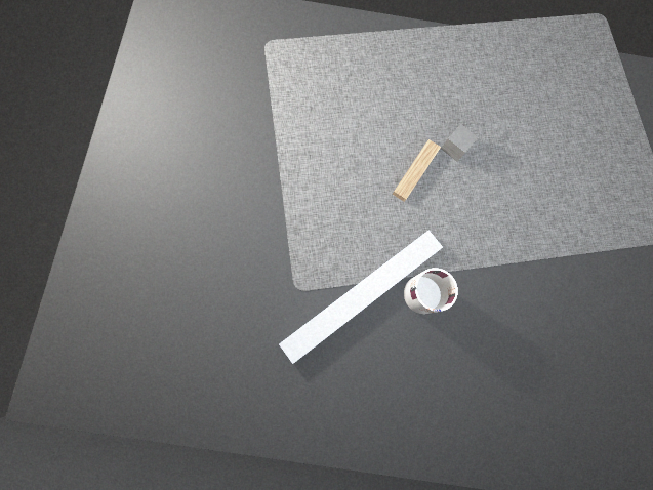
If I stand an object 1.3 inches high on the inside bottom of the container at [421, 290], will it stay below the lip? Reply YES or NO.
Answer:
YES
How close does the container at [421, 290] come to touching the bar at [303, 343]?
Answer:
About 0.3 inches
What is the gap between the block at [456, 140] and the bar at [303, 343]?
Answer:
About 5.3 inches
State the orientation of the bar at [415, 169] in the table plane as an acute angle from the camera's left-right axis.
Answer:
About 56 deg
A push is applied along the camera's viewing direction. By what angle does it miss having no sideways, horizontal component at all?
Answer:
About 13 deg
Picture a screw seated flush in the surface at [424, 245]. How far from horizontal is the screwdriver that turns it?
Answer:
About 90 deg
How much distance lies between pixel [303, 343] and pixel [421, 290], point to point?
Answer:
About 7.7 inches
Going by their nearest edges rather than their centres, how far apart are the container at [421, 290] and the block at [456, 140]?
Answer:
About 7.9 inches
